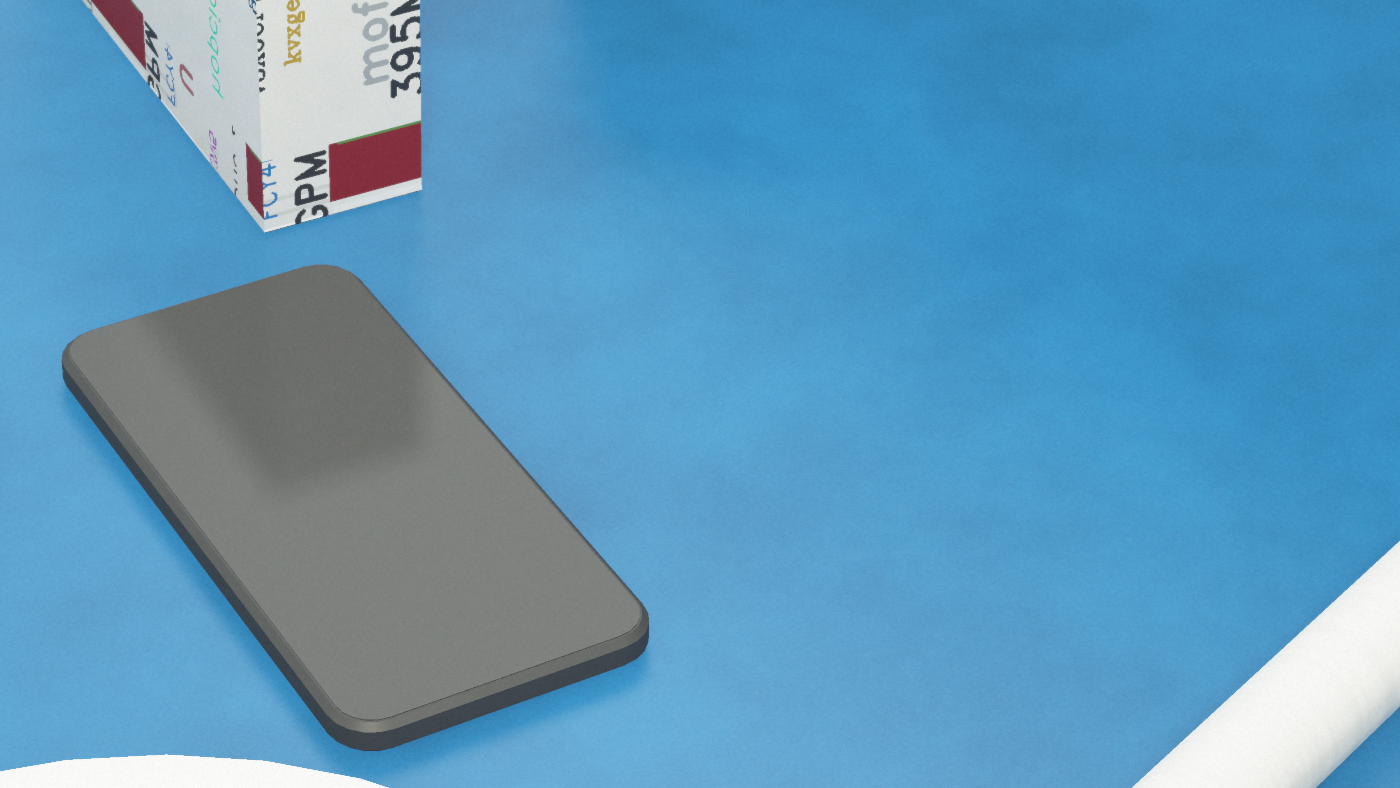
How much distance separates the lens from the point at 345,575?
2.893 feet

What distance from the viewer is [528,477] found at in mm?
911

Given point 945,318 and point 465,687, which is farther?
point 945,318

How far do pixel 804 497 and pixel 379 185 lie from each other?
149mm

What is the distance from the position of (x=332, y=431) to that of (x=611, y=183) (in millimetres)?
128

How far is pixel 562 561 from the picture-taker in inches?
34.96

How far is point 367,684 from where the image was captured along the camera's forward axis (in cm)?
85.4

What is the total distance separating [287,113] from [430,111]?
0.227 ft

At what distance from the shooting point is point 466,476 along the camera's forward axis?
91.0 centimetres

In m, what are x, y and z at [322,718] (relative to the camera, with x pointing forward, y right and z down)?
(0.852, -0.077, 0.067)

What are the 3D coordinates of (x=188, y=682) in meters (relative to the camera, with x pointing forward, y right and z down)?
(0.865, -0.107, 0.060)

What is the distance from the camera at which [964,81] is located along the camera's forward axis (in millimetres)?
1059

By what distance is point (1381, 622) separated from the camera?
854mm

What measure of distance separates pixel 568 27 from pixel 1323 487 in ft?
0.831

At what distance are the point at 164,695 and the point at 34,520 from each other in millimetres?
66

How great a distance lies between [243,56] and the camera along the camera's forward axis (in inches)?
38.32

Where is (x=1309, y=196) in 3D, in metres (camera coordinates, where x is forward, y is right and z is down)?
(1.023, 0.150, -0.049)

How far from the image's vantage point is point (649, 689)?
34.19 inches

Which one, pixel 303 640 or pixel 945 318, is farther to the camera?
pixel 945 318

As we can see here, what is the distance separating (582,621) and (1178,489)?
0.145 m
